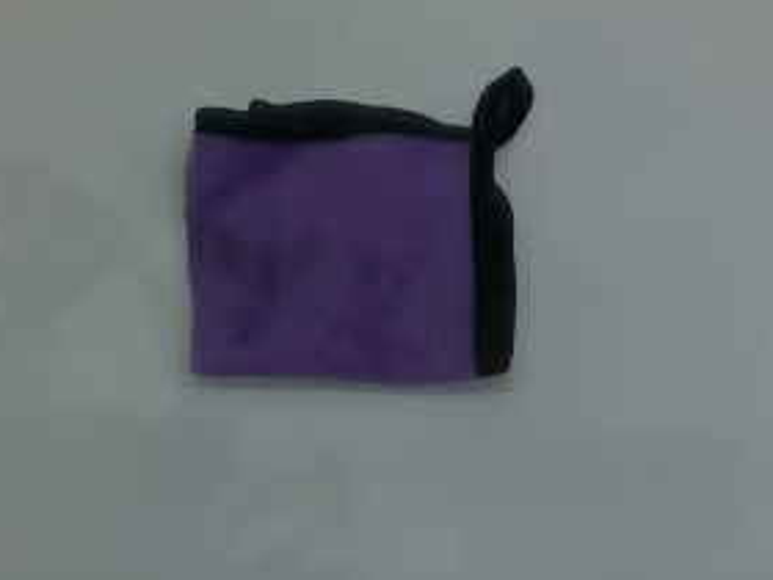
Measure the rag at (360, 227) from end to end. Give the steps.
Physical span ≈ 11.8 cm
Edge pixels: (186, 227), (512, 227)
Span in the image = 512 - 186 = 326 px
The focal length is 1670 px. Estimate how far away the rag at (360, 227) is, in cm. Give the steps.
Distance = focal length × physical span / span in the image = 1670 × 11.8 / 326 = 60.4 cm
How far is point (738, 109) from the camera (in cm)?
63.1
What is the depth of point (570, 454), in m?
0.558
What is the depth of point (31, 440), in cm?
57.4
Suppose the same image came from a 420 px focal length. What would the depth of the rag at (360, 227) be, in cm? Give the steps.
Distance = focal length × physical span / span in the image = 420 × 11.8 / 326 = 15.2 cm
